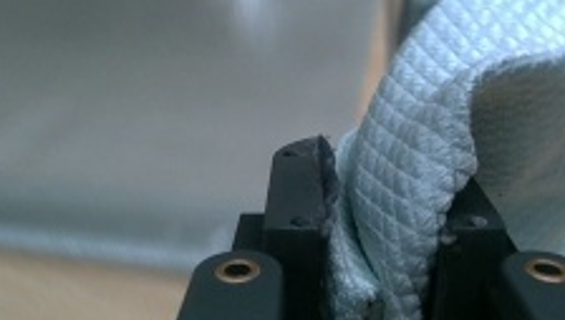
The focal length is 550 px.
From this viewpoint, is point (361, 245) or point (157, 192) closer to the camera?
point (361, 245)

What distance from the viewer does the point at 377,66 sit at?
0.831ft

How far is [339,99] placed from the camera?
24.2 cm

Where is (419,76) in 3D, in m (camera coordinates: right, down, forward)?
(0.022, -0.013, 0.085)

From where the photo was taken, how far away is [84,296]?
194 mm

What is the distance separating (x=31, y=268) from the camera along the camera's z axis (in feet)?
0.671

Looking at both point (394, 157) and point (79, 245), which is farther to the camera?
point (79, 245)

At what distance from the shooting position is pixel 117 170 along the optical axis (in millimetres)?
231

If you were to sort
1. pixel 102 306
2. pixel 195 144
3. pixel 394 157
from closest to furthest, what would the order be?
1. pixel 394 157
2. pixel 102 306
3. pixel 195 144

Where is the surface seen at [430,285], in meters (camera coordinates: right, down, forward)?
(0.022, 0.019, 0.081)

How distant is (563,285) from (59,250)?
0.185 m

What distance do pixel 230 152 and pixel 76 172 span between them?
0.065 meters

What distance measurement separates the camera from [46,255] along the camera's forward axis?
20.8 centimetres

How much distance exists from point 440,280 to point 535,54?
38 mm

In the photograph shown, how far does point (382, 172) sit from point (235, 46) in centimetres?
20.4

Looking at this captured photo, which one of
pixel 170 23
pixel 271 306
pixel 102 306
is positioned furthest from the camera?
pixel 170 23

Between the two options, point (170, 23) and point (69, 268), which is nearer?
point (69, 268)

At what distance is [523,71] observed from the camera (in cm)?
8.4

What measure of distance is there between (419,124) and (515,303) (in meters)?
0.031

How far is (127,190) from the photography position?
0.731 feet

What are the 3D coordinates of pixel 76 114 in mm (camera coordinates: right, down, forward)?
(-94, -21, 258)

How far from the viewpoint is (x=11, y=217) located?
0.728 feet

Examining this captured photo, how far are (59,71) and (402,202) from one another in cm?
24.2
